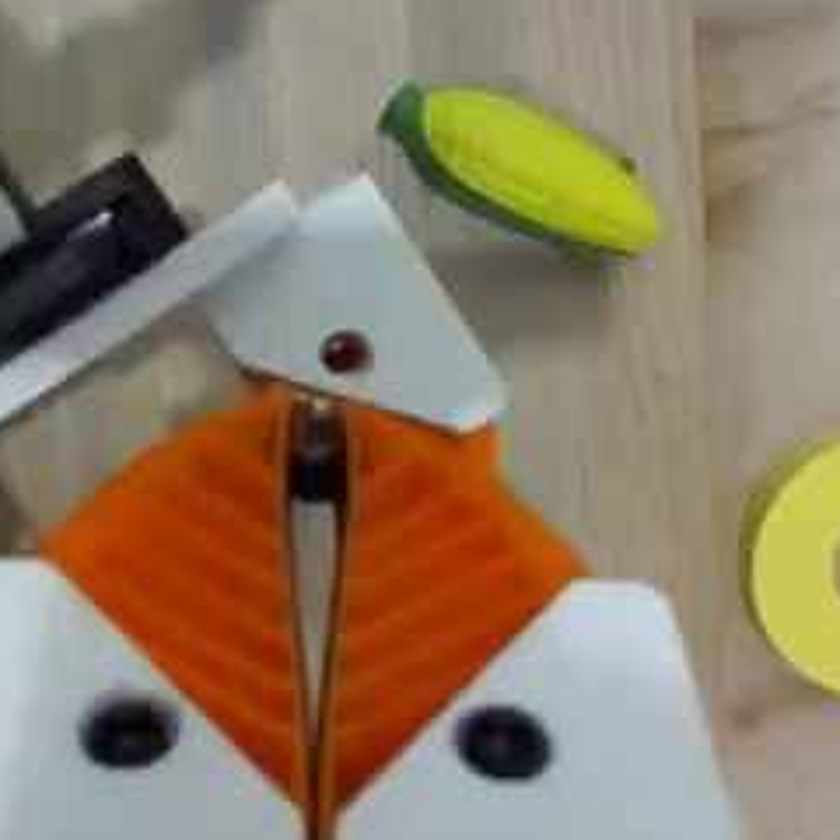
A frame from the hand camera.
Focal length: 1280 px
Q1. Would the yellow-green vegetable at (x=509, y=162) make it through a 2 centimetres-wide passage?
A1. Nope.

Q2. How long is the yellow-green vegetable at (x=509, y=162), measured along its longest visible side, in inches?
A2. 3.6 inches.

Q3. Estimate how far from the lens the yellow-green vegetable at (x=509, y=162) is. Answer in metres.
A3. 0.384 metres.

